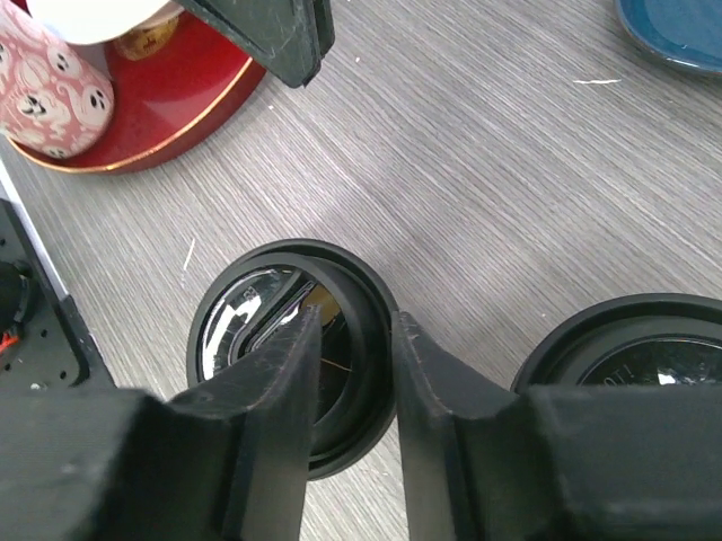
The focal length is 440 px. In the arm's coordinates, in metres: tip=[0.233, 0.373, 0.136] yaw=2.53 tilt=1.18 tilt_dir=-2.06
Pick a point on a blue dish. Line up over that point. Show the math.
Blue dish: at (680, 30)
Where the gripper would land: (354, 323)
Error right in the image: about 0.159 m
Error up in the image: about 0.174 m
Image right, in the arm's axes = (cos(yaw), sin(yaw)) = (cos(2.53), sin(2.53)) = (-0.819, 0.574)
Image up, in the arm's axes = (-sin(yaw), cos(yaw)) = (-0.574, -0.819)
Move = error right * image right + error up * image up = 0.159 * (-0.819, 0.574) + 0.174 * (-0.574, -0.819) = (-0.230, -0.051) m
Goal = tip + move = (0.233, 0.373) + (-0.230, -0.051) = (0.003, 0.322) m
Distance to move = sqrt((-0.230)^2 + (-0.051)^2) = 0.236 m
Lined up before moving (within 0.02 m)? 0.236 >= 0.02, so no
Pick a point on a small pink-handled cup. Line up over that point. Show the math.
Small pink-handled cup: at (56, 100)
Where the gripper would land: (354, 323)
Error right in the image: about -0.252 m
Error up in the image: about 0.187 m
Image right, in the arm's axes = (cos(yaw), sin(yaw)) = (cos(2.53), sin(2.53)) = (-0.819, 0.574)
Image up, in the arm's axes = (-sin(yaw), cos(yaw)) = (-0.574, -0.819)
Move = error right * image right + error up * image up = -0.252 * (-0.819, 0.574) + 0.187 * (-0.574, -0.819) = (0.099, -0.298) m
Goal = tip + move = (0.233, 0.373) + (0.099, -0.298) = (0.332, 0.075) m
Distance to move = sqrt(0.099^2 + (-0.298)^2) = 0.314 m
Lined up before moving (within 0.02 m)? 0.314 >= 0.02, so no
